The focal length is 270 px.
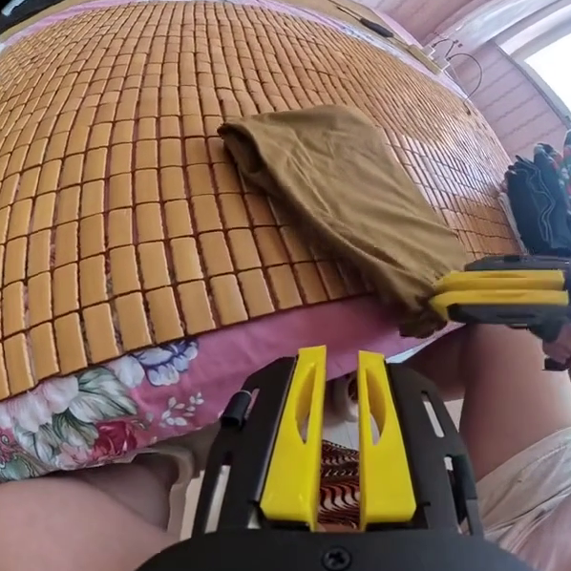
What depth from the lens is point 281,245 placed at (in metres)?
0.219

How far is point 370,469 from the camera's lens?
0.058 meters

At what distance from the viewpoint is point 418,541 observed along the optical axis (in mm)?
33

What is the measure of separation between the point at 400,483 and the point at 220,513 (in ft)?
0.159

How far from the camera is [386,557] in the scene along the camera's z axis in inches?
1.25

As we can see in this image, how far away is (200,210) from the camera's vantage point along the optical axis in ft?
0.672

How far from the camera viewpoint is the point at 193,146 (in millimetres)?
222

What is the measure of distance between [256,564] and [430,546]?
37mm

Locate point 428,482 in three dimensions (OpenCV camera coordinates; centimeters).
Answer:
(3.5, 5.0, 5.0)

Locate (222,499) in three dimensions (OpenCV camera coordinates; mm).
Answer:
(-20, 54, 56)

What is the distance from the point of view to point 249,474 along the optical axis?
6.2cm

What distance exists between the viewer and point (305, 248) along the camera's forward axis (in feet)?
0.740

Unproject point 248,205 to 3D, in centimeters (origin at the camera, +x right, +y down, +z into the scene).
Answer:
(-3.1, -6.5, 22.1)

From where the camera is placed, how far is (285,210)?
0.759 ft
